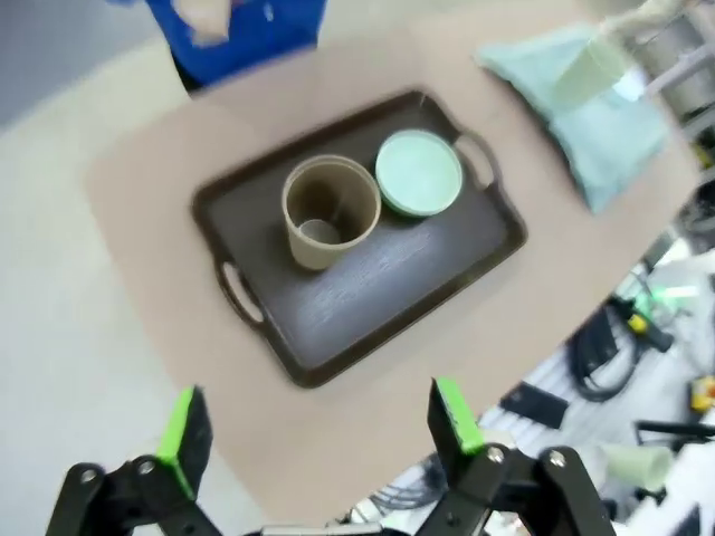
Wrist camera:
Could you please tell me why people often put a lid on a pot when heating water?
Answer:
A lid traps heat and steam, so the water comes to a boil faster.
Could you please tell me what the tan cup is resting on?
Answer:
The dark brown tray
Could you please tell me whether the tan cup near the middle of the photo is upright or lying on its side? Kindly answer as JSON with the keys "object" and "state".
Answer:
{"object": "tan cup", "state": "upright"}
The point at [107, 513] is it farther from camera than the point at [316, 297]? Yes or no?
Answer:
no
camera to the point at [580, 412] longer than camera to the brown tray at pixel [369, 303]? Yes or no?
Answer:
yes
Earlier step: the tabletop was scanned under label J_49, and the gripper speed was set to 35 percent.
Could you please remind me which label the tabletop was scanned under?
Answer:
The tabletop was scanned under label J_49.
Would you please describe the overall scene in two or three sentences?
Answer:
A dark brown tray with two handles sits on a light tan table, holding a tan cup and a round mint-green dish. A pale blue-green cloth-like item lies at the upper right of the table, with cables and other clutter beyond the table's edge. Two black gripper fingers with bright green strips are visible at the bottom.
